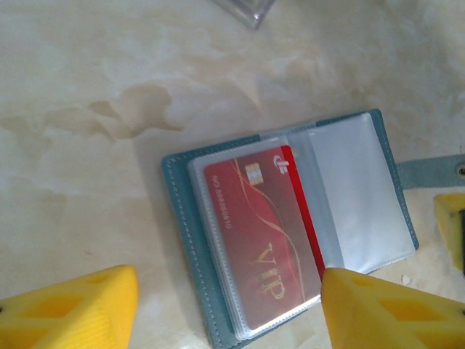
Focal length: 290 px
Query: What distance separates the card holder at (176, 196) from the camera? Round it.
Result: Somewhere near 14 cm.
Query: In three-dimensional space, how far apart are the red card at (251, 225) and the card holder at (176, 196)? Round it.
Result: Estimated: 4 cm.
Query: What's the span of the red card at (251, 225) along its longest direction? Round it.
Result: Probably 8 cm.
